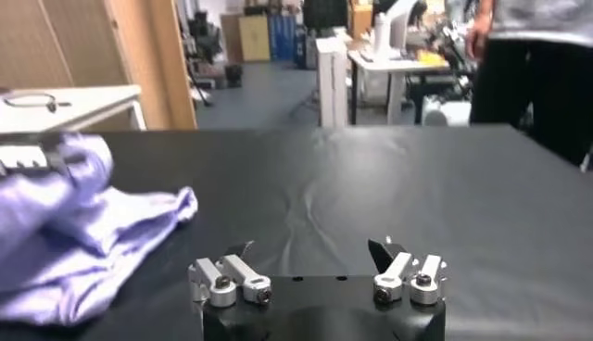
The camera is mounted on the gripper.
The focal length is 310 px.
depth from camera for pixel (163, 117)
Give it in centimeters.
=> Depth: 236.0cm.
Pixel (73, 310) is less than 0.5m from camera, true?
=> yes
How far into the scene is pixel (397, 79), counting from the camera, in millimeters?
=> Depth: 1434mm.
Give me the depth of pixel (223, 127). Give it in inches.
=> Roughly 122.0in from the viewpoint.
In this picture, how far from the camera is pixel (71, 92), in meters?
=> It's roughly 1.155m from the lens.
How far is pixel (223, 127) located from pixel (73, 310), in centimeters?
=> It comes to 296.6cm.
